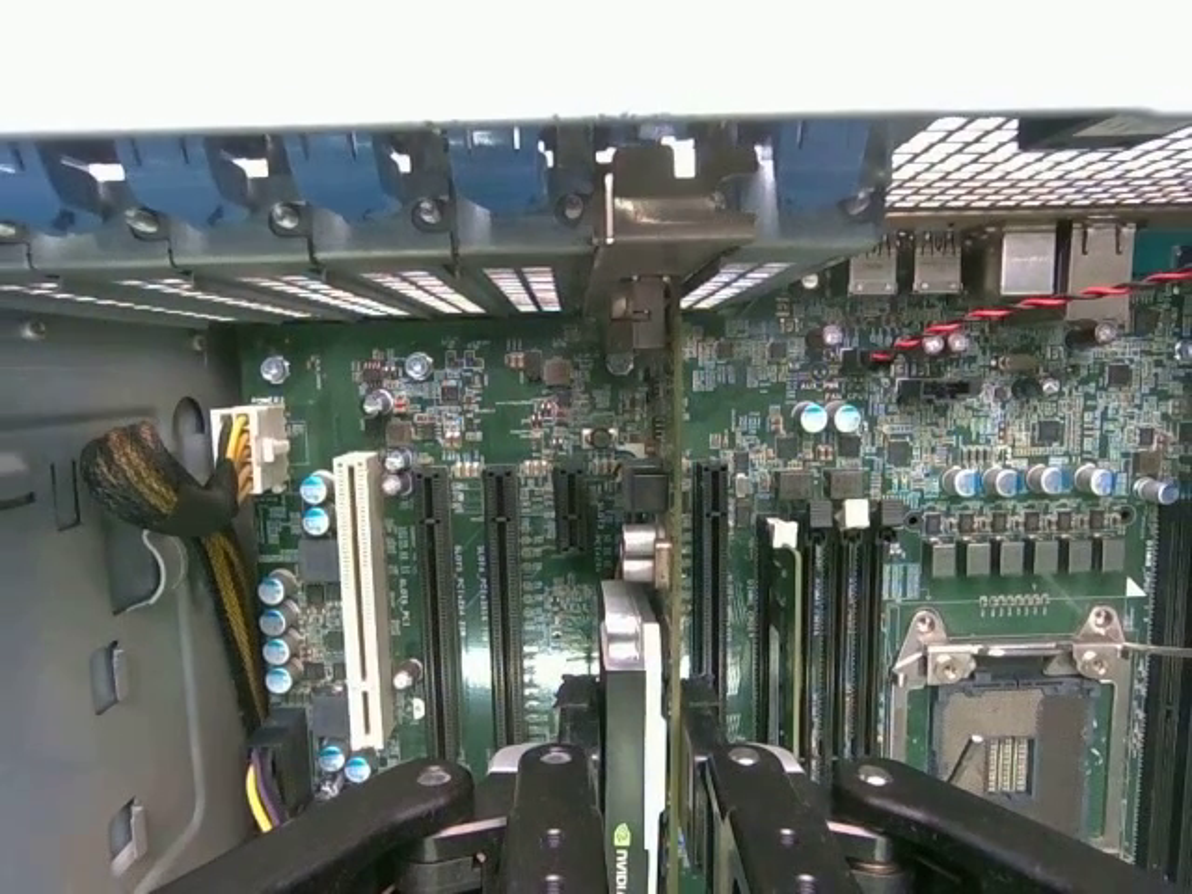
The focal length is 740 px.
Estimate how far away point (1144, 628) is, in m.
0.227
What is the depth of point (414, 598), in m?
0.221
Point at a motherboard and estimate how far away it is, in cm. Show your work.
Location: (917, 550)
Edge pixels: (259, 549), (1153, 573)
Size in pixels = sqrt((1153 - 259)^2 + (573 - 549)^2) = 894 px
Physical size ≈ 27.5 cm
Distance = focal length * physical size / size in pixels = 740 * 27.5 / 894 = 22.8 cm
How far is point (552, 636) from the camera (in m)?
0.224
